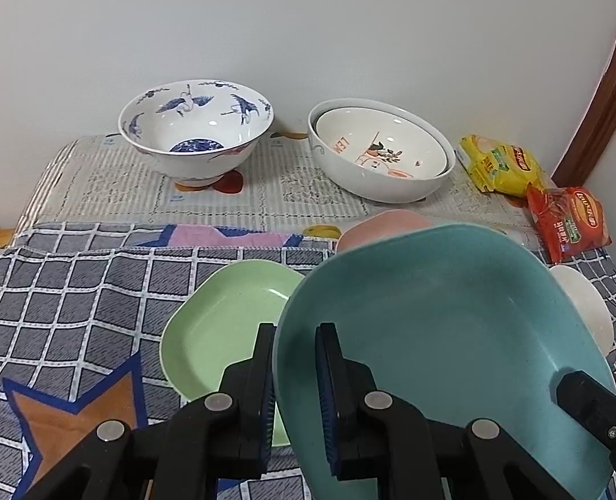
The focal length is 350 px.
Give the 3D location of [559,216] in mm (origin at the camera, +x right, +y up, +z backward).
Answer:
(364, 47, -410)

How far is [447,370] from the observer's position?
0.134 metres

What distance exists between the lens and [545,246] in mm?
437

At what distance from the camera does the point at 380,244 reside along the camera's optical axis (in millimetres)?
135

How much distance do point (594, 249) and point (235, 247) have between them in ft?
1.904

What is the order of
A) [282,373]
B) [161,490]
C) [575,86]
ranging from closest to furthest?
1. [161,490]
2. [282,373]
3. [575,86]

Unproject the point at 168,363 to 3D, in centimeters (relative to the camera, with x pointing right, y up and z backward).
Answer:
(-10.3, -8.5, -23.9)

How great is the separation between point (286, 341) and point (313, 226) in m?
0.276

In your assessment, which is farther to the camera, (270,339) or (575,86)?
(575,86)

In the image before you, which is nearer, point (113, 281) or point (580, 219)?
point (113, 281)

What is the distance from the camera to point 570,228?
16.05 inches

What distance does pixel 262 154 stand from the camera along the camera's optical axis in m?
0.466

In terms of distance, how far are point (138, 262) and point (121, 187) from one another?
5.29 inches

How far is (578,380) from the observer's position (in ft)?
0.373

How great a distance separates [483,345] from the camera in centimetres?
14.2

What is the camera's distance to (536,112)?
0.541 metres

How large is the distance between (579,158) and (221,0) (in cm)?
76.8

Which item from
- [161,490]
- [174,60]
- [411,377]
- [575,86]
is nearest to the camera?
[161,490]

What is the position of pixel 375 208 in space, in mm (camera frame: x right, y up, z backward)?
(83, 52, -427)

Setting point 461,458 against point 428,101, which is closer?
point 461,458

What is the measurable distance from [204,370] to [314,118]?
0.337m

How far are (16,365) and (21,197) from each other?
0.446m

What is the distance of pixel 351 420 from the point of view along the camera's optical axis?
7.2cm
